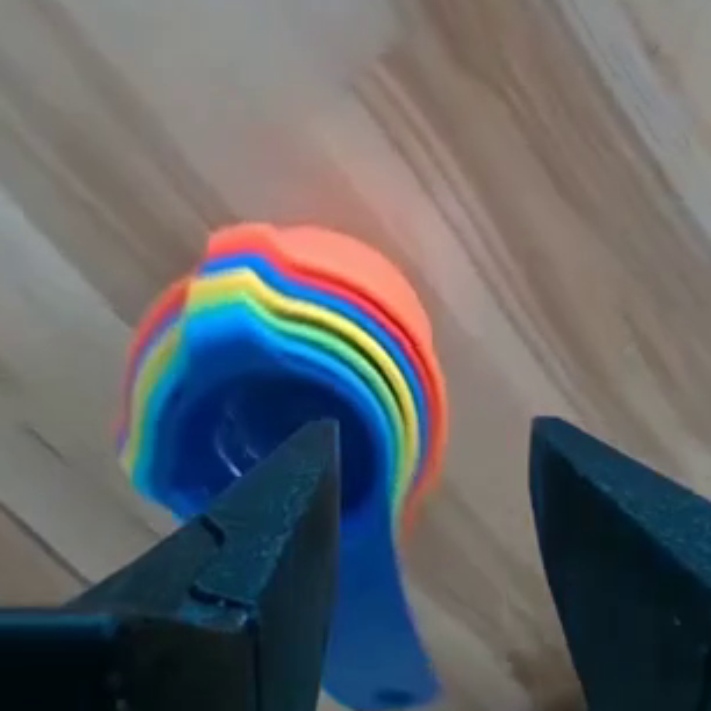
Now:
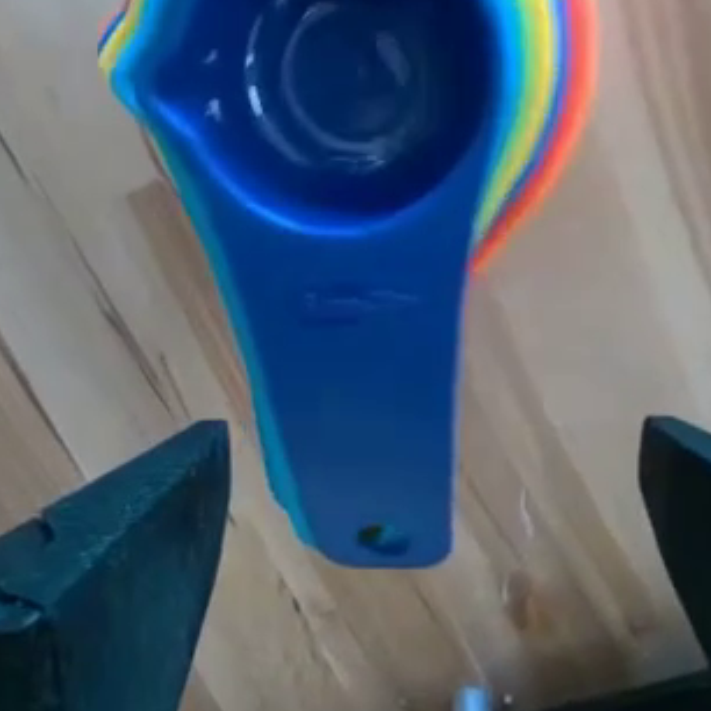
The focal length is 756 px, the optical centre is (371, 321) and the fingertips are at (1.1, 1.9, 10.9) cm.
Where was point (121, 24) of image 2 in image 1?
[128, 442]
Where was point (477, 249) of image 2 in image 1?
[400, 517]
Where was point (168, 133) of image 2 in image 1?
[180, 511]
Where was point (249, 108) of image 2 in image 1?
[228, 477]
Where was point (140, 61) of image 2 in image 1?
[150, 474]
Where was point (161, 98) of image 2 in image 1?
[171, 491]
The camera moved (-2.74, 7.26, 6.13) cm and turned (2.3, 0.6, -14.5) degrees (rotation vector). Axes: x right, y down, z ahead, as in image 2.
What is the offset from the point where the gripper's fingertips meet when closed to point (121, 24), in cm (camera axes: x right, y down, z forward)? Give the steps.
Same point in image 1: (128, 442)
Lens distortion: small
Without the rotation = (128, 442) rotated by (-2.3, -0.6, 14.5) degrees = (91, 407)
Parallax in y = 407 - 24 = 383 px
Pixels from centre = 407 - 321 = 86 px
Depth = (focal length · move down - pixels from centre · move ahead) / parallax = (756 · 7.26 - 86 · 6.13) / 383 = (5488.56 - 527.18) / 383 = 4961.38 / 383 = 13.0 cm
Right of the camera = (x - centre x) · depth / focal length = (121 - 371) · 13.0 / 756 = -4.3 cm
Down from the camera = (y - centre y) · depth / focal length = (24 - 321) · 13.0 / 756 = -5.1 cm
Offset = (right, down, depth) - fingertips = (-4.3, -5.1, 13.0) - (1.1, 1.9, 10.9) = (-5.4, -7.0, 2.1) cm
Between the fingers? no
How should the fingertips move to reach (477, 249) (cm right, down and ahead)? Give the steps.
Same point in image 1: (400, 517)
Lens distortion: small
Without the rotation = (400, 517) rotated by (-2.3, -0.6, 14.5) degrees = (338, 549)
Parallax in y = 549 - 249 = 300 px
Pixels from centre = 549 - 321 = 228 px
Depth = (focal length · move down - pixels from centre · move ahead) / parallax = (756 · 7.26 - 228 · 6.13) / 300 = (5488.56 - 1397.64) / 300 = 4090.92 / 300 = 13.6 cm
Right of the camera = (x - centre x) · depth / focal length = (477 - 371) · 13.6 / 756 = 1.9 cm
Down from the camera = (y - centre y) · depth / focal length = (249 - 321) · 13.6 / 756 = -1.3 cm
Offset = (right, down, depth) - fingertips = (1.9, -1.3, 13.6) - (1.1, 1.9, 10.9) = (0.8, -3.2, 2.7) cm
Between the fingers? no
